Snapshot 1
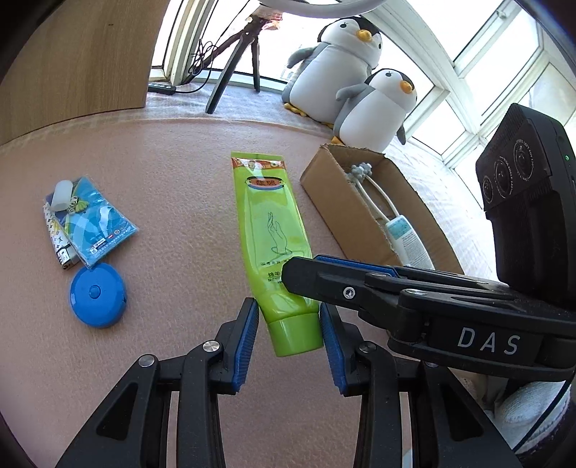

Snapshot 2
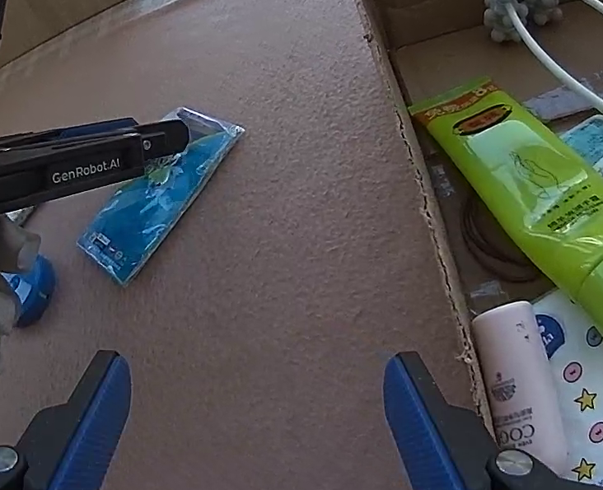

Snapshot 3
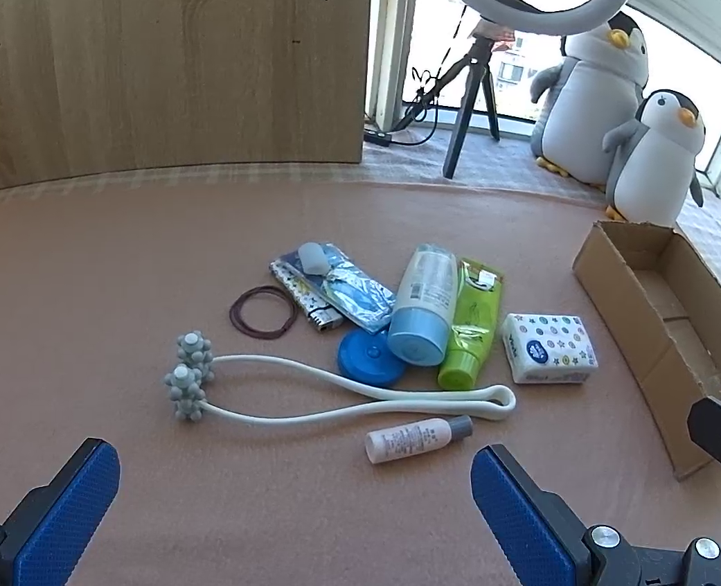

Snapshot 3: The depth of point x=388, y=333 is 32 cm.
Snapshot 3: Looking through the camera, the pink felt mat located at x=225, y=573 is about 19 cm away.
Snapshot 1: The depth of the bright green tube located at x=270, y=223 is 14 cm.
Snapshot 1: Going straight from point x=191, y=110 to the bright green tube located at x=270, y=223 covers 29 cm.
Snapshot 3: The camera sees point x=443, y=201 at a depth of 48 cm.
